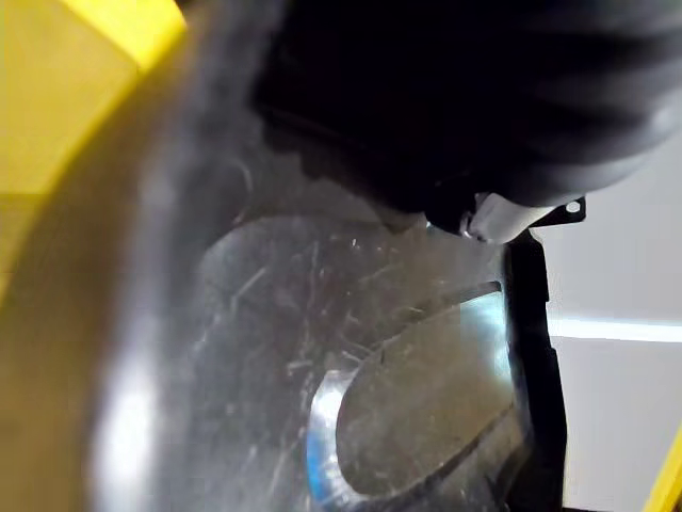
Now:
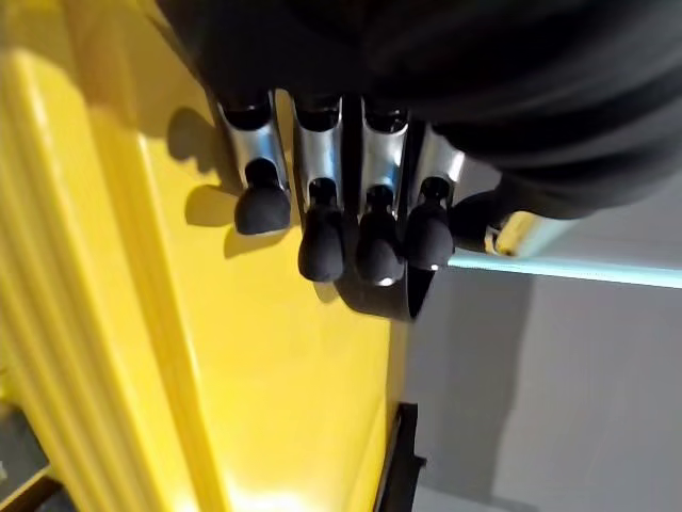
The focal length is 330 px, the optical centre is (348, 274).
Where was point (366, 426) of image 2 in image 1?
out of view
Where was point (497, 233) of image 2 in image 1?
on the gripper
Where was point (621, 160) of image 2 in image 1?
on the gripper
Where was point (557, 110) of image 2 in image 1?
on the gripper
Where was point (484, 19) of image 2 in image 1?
on the gripper
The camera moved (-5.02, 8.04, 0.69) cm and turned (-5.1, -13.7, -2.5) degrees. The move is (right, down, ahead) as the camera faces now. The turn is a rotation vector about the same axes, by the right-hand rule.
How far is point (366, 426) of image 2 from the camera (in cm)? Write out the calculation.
In image 1: out of view, so can't triangulate
Depth by eye ≈ 33.9 cm
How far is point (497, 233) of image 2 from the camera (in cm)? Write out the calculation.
In image 1: it moves with the camera, so can't triangulate
Depth by eye ≈ 10.7 cm
